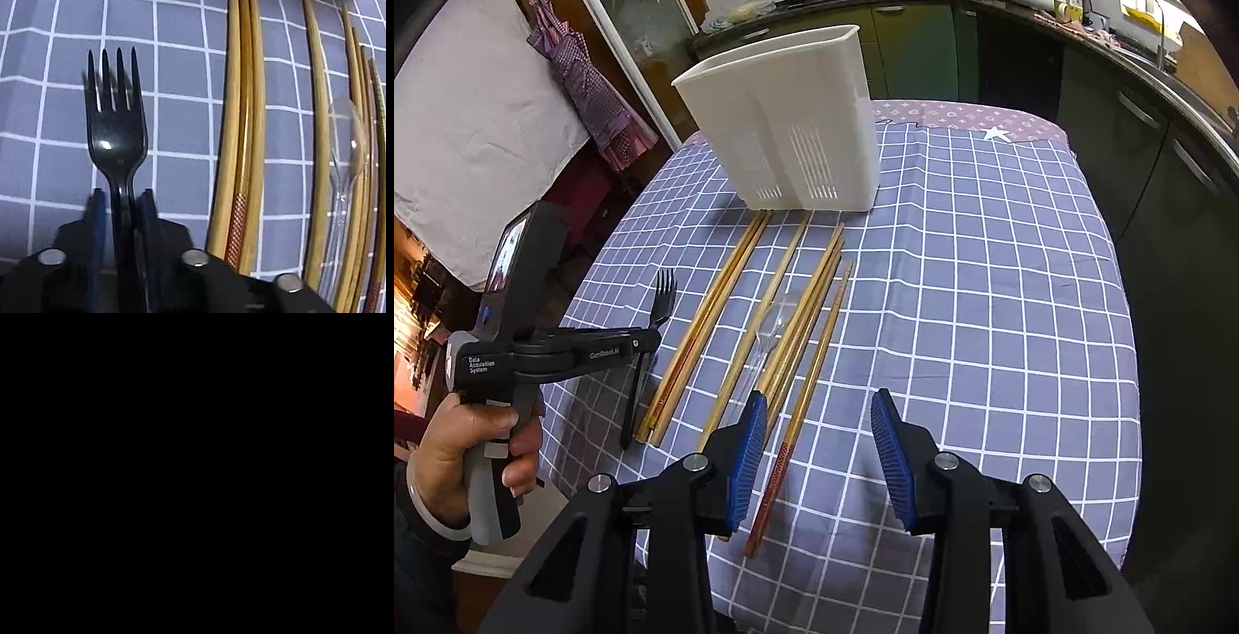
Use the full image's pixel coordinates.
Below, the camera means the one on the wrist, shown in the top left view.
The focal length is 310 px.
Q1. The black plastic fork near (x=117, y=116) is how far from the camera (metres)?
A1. 0.13m

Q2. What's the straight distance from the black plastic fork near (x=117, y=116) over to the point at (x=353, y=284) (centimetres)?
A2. 17cm

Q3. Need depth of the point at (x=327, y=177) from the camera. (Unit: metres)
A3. 0.16m

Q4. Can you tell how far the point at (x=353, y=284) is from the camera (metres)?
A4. 0.16m

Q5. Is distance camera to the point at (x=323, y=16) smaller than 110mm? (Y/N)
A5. N

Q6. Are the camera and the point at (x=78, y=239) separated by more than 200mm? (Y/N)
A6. N

